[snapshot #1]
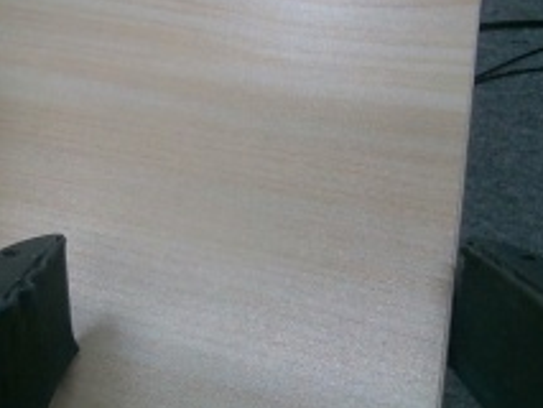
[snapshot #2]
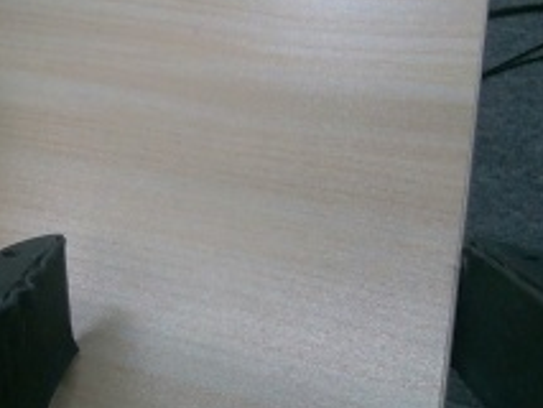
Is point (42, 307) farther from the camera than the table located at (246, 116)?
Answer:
No.
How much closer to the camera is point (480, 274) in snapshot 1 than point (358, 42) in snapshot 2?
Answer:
4.8 centimetres.
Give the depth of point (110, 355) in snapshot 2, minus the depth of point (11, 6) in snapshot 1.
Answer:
-5.1 centimetres.
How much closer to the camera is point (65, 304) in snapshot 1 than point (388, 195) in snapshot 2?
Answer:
3.1 centimetres.
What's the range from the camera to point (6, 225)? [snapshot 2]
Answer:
Around 11.7 centimetres.
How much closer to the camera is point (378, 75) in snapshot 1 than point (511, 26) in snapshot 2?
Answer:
93.4 centimetres.
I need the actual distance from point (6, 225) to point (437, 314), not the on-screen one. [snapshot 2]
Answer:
Around 9.0 centimetres.
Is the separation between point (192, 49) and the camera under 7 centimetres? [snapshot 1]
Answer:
No.
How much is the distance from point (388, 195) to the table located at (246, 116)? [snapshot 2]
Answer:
Around 3.7 centimetres.
